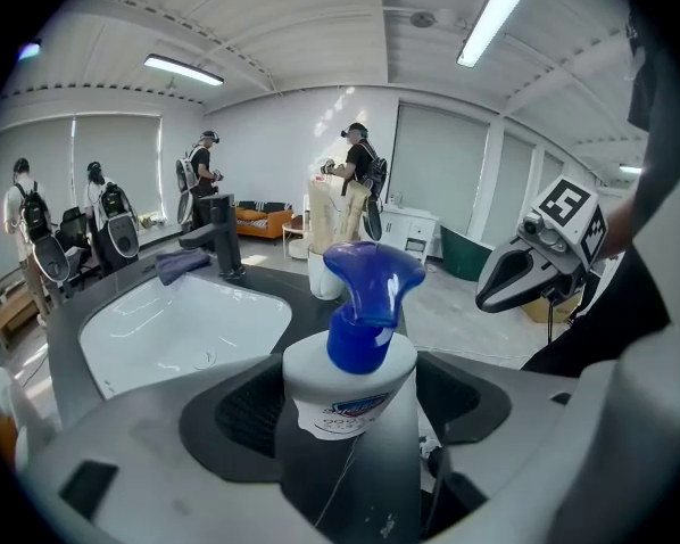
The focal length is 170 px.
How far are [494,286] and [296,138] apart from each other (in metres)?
3.39

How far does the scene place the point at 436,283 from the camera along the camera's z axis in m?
1.99

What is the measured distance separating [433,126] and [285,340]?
3.26 m

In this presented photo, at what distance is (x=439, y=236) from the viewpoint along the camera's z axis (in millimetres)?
2443

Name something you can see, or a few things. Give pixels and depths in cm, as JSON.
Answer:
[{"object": "white bottle", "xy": [348, 380], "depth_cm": 6.3}]

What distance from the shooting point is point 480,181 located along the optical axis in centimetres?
207.0

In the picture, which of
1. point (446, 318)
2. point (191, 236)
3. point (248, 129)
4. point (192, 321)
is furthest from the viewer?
point (248, 129)

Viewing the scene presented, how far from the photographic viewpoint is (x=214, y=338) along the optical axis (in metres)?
0.34

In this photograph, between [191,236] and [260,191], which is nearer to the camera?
[191,236]

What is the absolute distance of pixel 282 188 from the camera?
9.489 feet

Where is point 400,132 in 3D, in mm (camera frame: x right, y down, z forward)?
(917, -2159, 2115)

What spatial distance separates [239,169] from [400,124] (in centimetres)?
307.5

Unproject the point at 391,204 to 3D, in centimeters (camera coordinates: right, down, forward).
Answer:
(79.2, -104.8, 246.8)

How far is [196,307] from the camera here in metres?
0.36

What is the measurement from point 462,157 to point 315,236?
310.6cm

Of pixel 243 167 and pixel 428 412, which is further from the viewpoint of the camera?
pixel 243 167

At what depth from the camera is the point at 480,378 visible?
43mm

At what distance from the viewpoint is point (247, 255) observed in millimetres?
2356
